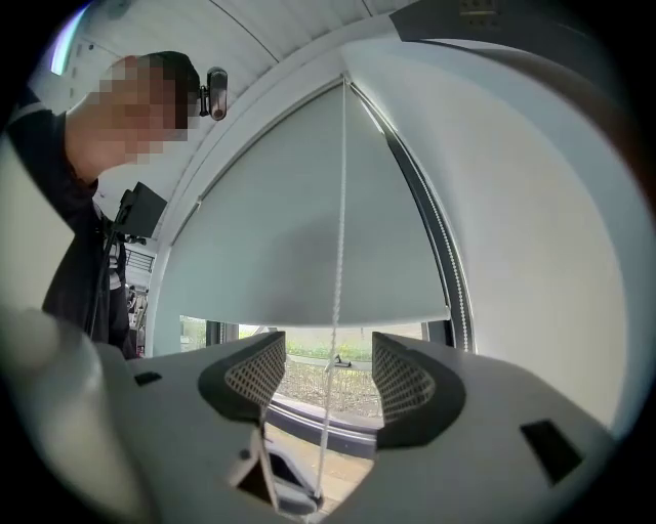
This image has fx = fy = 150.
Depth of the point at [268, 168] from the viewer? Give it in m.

It's 0.706 metres away.

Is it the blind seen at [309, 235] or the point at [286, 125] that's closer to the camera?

Should be the blind seen at [309, 235].

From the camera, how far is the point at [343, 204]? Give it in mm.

The depth is 408 millimetres.

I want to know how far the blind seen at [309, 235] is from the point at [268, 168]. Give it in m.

About 0.547 metres, straight-line.

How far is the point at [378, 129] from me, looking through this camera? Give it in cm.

It's 41.4 centimetres away.

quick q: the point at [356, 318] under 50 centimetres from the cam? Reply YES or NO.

YES.

